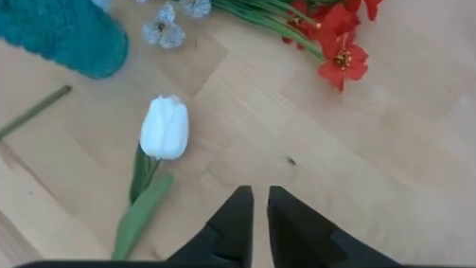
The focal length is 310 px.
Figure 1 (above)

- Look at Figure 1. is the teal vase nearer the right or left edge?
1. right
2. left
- 2. left
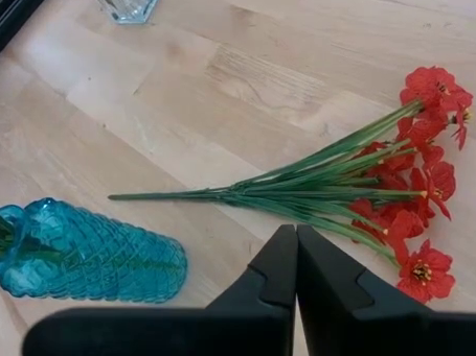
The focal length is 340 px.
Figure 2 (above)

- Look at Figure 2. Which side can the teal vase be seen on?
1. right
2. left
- 2. left
